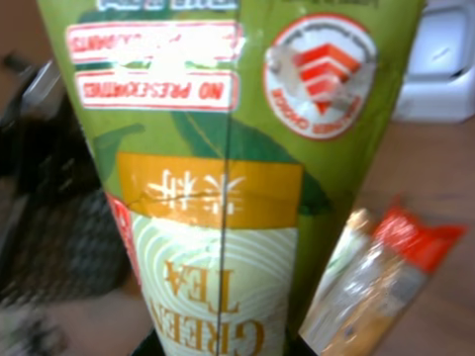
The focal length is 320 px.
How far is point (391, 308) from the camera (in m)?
0.370
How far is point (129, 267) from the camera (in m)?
0.687
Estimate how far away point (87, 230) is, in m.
0.569
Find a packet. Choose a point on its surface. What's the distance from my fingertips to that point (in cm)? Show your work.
Where the fingertips would meet: at (221, 294), depth ≈ 9.5 cm
Packet: at (374, 292), depth ≈ 36.5 cm
Forward = object depth - fingertip depth = 36.5 - 9.5 = 27.0 cm
Right of the fingertips ≈ 17.4 cm
Down from the fingertips ≈ 9.8 cm
Total distance = √(forward² + right² + down²) = √(27.0² + 17.4² + 9.8²) = 33.6 cm
